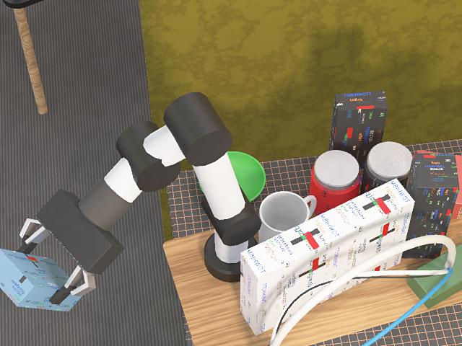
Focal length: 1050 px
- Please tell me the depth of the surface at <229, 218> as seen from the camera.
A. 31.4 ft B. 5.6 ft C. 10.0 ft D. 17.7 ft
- B.
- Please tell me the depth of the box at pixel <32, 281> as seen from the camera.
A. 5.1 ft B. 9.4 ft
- A.
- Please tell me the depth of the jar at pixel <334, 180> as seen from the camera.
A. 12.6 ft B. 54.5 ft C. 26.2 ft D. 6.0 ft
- D.
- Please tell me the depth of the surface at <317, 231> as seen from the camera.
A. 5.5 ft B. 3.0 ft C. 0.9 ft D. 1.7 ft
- A.
